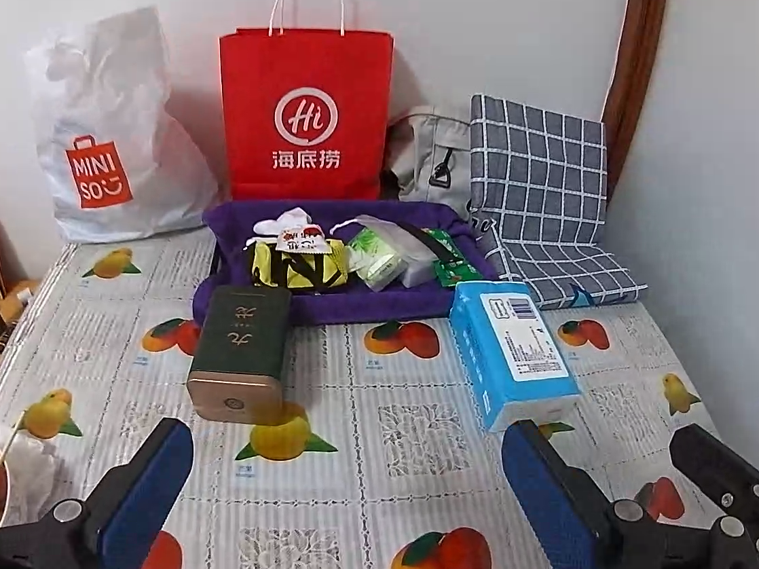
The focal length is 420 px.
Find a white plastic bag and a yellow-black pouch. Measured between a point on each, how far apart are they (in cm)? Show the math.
White plastic bag: pixel (125, 173), depth: about 45.0 cm
Yellow-black pouch: pixel (273, 268), depth: about 46.2 cm
Gap in the image plane: about 23.0 cm
Depth gap = 46.2 - 45.0 = 1.2 cm
Distance = sqrt(gap in the image plane^2 + depth gap^2) = sqrt(23.0^2 + 1.2^2) = 23.0 cm
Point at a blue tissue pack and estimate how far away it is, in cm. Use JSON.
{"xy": [518, 372], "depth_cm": 35.5}
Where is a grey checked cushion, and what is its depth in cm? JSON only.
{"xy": [537, 163], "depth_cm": 54.7}
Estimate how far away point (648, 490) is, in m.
0.319
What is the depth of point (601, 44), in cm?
56.7
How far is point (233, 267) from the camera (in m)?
0.506
